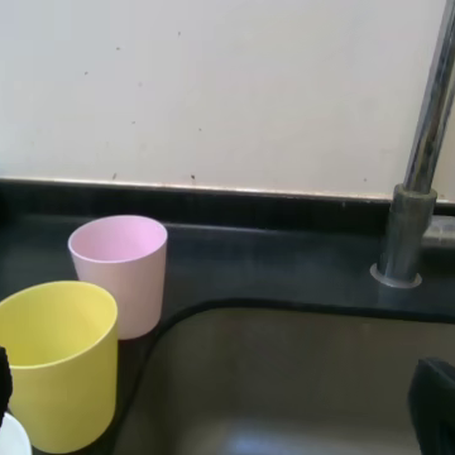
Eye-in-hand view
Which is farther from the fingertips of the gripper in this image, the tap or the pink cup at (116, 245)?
The tap.
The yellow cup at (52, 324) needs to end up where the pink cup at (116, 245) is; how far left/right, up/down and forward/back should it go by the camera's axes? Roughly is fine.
Right: 23 millimetres, up: 48 millimetres, forward: 78 millimetres.
